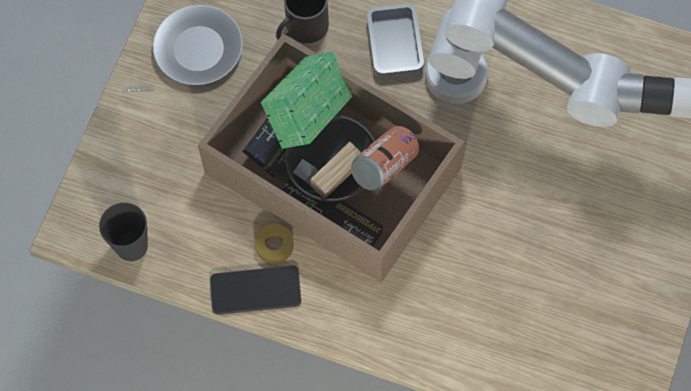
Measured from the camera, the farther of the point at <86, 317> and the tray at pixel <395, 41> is the point at <86, 317>.
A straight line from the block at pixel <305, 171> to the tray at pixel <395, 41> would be 0.35 metres long.
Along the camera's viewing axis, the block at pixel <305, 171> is 2.76 metres out.
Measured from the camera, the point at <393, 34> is 2.96 metres away.
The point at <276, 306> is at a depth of 2.76 metres.
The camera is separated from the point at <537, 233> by 2.81 metres.
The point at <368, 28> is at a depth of 2.94 metres.
